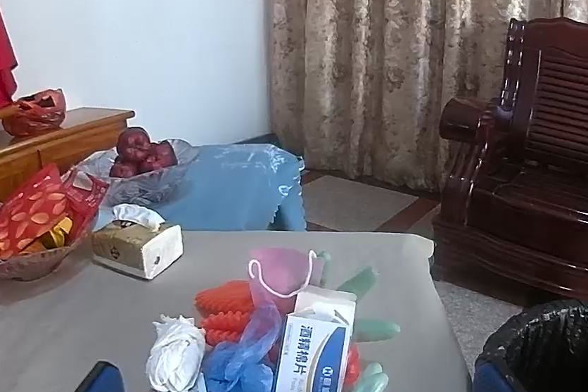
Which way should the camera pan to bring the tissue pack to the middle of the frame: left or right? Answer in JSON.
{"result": "left"}
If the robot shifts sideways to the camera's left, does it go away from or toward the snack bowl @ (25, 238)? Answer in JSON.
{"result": "toward"}
